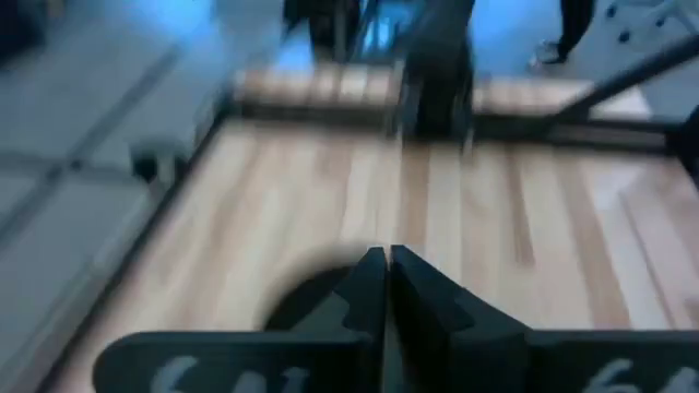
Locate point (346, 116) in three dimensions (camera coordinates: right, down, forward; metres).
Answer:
(-0.010, -0.147, 0.617)

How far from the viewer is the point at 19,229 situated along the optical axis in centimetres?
161.0

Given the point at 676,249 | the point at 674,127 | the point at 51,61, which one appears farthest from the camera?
the point at 51,61

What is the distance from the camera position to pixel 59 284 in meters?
1.405

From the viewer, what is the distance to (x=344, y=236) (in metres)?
0.466

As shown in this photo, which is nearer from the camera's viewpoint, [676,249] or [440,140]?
[676,249]

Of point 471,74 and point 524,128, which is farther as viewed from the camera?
point 524,128

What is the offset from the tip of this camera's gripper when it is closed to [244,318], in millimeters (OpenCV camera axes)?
(-134, 115, 292)

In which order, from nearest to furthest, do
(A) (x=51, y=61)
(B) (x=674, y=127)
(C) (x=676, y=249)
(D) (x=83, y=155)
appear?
(C) (x=676, y=249)
(B) (x=674, y=127)
(D) (x=83, y=155)
(A) (x=51, y=61)

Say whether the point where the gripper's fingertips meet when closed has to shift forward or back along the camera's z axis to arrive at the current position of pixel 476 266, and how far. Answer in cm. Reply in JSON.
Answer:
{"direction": "forward", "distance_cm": 31.8}

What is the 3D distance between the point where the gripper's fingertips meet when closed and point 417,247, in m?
0.351

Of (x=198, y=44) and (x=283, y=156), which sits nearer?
(x=283, y=156)

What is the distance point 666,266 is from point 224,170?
60.5cm

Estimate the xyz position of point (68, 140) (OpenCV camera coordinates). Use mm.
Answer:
(-1657, -352, 2037)

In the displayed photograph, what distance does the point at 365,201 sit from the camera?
503 mm

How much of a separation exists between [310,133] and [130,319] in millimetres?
371

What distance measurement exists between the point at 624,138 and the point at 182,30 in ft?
10.794

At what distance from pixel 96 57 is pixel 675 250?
11.371ft

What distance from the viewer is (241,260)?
1.475ft

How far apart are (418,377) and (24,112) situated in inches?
121.21

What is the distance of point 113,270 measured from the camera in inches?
17.04

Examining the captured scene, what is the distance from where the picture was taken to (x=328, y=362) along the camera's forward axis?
0.035 meters

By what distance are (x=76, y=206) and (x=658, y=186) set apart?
6.969ft

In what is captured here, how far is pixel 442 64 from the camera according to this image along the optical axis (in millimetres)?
456

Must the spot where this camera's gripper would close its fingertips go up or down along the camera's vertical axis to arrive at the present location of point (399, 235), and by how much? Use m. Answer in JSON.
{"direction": "down", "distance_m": 0.026}

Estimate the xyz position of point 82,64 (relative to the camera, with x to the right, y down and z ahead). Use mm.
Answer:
(-2023, -1016, 2617)

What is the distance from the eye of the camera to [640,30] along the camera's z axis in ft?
6.357
